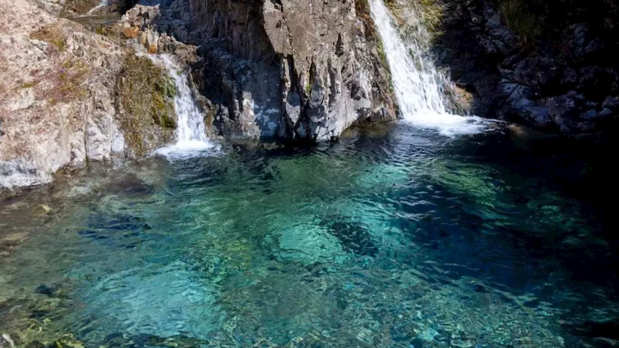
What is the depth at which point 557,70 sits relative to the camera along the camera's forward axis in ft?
67.0

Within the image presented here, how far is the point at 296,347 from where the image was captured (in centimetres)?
855

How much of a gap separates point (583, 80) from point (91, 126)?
1833cm

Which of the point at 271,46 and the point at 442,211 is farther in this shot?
the point at 271,46

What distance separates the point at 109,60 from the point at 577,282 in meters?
15.5

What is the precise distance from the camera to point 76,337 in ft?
28.5

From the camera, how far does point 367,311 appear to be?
9.36 m

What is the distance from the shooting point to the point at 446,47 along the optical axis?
2247 cm

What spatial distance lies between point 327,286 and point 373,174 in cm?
615

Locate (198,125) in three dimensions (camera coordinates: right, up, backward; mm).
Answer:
(-3966, 1737, -17953)

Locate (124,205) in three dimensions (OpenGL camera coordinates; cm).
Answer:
(-485, -83, -1317)

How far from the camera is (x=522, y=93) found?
20.8 m

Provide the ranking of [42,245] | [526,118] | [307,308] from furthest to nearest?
[526,118] → [42,245] → [307,308]

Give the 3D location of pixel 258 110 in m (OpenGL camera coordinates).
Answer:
(-1.86, 2.30, -18.34)

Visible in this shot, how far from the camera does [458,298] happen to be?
9.74 metres

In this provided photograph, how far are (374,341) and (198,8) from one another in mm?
15267

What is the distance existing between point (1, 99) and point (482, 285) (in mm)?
14141

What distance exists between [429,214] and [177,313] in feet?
22.6

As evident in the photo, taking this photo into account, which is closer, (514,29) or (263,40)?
(263,40)

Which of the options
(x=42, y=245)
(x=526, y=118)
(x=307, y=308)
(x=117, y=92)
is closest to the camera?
(x=307, y=308)

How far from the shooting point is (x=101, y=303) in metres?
9.57

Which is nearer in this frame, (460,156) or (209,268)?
(209,268)

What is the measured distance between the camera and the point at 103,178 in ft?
47.9
